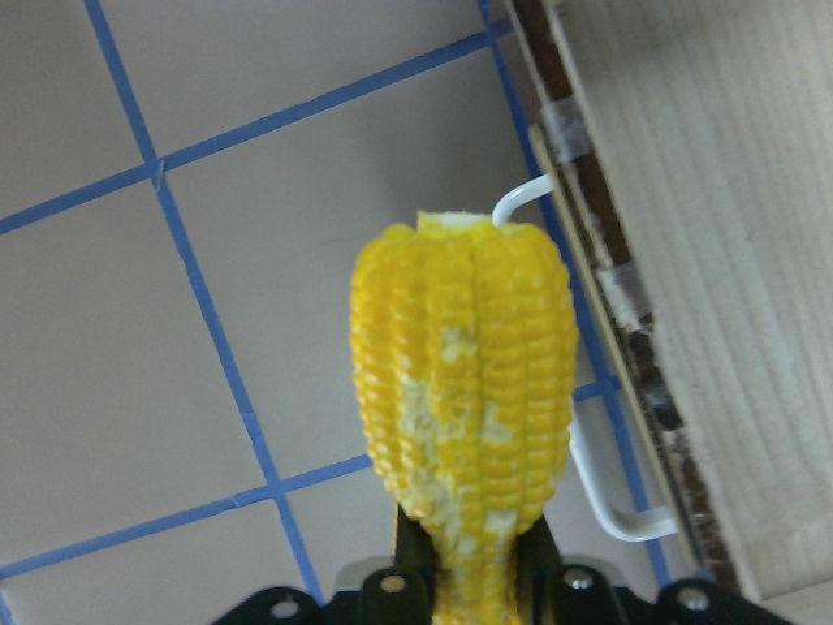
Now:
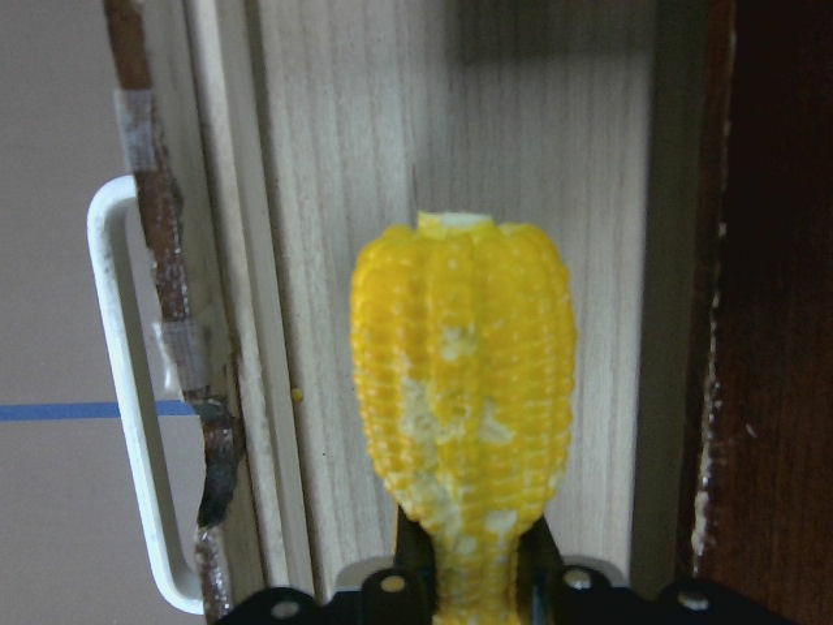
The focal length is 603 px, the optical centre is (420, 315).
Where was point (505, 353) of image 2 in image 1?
moved
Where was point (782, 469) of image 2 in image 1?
out of view
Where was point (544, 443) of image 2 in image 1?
moved
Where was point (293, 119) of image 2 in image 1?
[605, 111]
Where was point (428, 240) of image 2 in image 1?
moved
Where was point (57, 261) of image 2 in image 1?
hidden
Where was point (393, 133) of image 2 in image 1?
[688, 94]
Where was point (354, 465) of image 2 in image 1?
[725, 387]
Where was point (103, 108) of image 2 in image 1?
[383, 184]
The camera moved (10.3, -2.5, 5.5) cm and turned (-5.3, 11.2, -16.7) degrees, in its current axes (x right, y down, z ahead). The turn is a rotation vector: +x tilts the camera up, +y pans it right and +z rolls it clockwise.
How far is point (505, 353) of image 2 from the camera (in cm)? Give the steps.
Match in image 1: it moved, so can't triangulate
Depth ≈ 11.9 cm
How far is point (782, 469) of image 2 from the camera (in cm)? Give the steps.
Match in image 1: out of view, so can't triangulate
Depth ≈ 16.6 cm
